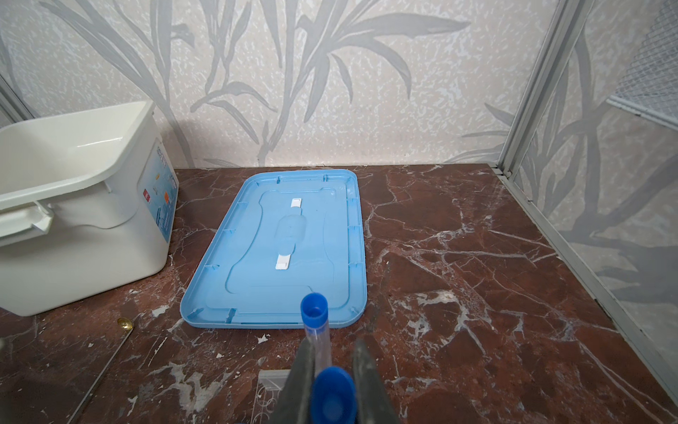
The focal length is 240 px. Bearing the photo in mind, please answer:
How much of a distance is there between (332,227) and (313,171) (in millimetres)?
172

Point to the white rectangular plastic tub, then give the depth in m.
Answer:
[73,205], 0.266 m

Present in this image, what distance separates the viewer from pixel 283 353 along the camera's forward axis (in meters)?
0.276

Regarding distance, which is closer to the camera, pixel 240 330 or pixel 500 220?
pixel 240 330

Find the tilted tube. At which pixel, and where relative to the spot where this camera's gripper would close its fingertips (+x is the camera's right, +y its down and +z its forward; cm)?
(334, 396), offset (0.2, 0.7, -1.4)

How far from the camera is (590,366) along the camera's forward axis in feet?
0.803

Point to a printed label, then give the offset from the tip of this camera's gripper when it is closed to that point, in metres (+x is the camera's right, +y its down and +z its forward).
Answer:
(158, 196), offset (-0.292, -0.078, 0.314)

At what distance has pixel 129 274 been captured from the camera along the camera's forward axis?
0.349m

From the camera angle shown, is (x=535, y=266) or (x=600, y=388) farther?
(x=535, y=266)

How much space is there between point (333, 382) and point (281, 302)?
251 mm

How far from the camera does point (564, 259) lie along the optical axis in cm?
34.5

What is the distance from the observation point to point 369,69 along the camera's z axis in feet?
1.636

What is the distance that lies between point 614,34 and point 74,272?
81.8 cm

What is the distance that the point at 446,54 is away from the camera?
1.544 ft

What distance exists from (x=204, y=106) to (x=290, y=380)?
25.54 inches

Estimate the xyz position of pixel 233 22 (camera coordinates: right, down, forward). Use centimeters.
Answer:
(-19.1, -35.5, 47.2)

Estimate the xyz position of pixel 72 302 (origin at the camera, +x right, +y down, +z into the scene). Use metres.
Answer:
(-0.375, 0.121, 0.347)

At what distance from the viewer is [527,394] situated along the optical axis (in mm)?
232

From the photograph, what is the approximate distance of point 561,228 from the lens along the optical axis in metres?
0.435

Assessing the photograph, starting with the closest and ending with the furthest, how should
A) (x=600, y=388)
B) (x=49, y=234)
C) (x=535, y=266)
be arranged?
(x=600, y=388)
(x=49, y=234)
(x=535, y=266)
